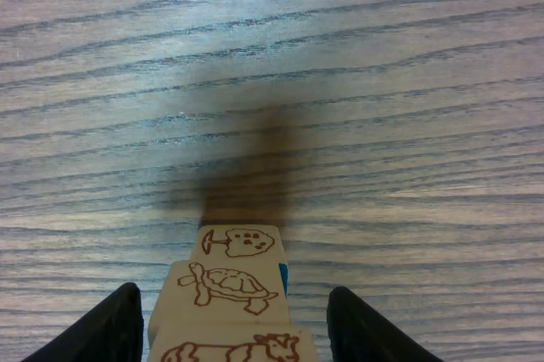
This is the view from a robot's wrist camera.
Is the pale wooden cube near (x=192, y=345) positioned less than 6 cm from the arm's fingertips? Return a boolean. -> True
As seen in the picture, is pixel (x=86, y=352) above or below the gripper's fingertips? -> Below
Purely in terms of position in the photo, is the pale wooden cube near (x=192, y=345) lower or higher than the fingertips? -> Lower
